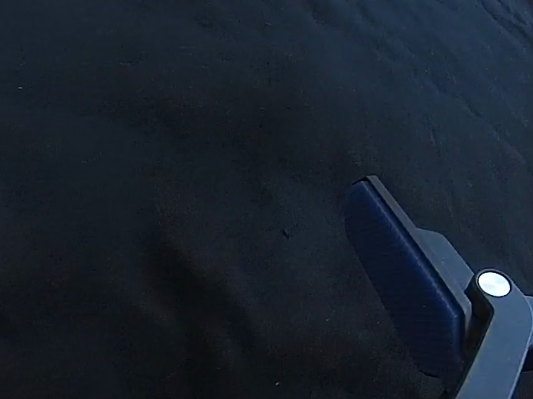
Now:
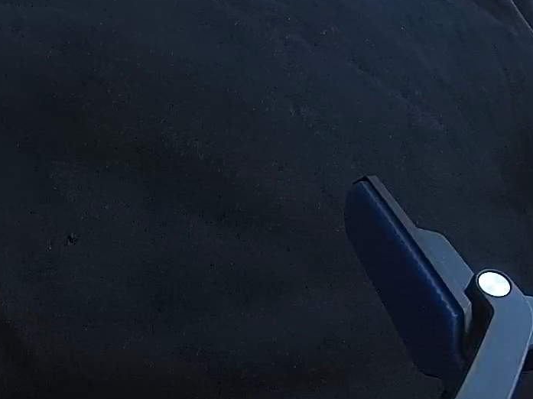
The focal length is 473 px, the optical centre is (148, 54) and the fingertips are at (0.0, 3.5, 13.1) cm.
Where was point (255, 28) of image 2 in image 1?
[401, 73]
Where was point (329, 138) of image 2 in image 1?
[452, 163]
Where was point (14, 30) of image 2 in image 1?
[224, 57]
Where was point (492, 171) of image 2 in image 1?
out of view
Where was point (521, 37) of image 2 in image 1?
out of view
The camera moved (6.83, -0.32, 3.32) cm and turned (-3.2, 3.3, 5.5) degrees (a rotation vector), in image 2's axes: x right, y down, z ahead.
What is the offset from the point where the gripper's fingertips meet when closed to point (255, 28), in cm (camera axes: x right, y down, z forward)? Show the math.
Same point in image 1: (401, 73)
Lens distortion: too large to triangulate
Estimated depth ≈ 17.2 cm
Right of the camera = (x - centre x) × depth / focal length = (255 - 148) × 17.2 / 473 = 3.9 cm
Down from the camera = (y - centre y) × depth / focal length = (28 - 54) × 17.2 / 473 = -0.9 cm
Offset = (right, down, depth) - fingertips = (3.9, -0.9, 17.2) - (0.0, 3.5, 13.1) = (3.9, -4.4, 4.1) cm
If I closed now, would that point be between the fingertips? no
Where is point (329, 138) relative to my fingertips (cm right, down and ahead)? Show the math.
Same point in image 1: (452, 163)
Lens distortion: too large to triangulate
Estimated depth ≈ 15.1 cm
Right of the camera ≈ 6.2 cm
Down from the camera ≈ 2.9 cm
Offset = (right, down, depth) - fingertips = (6.2, 2.9, 15.1) - (0.0, 3.5, 13.1) = (6.2, -0.6, 2.0) cm
If I closed now, would that point be between the fingertips? no
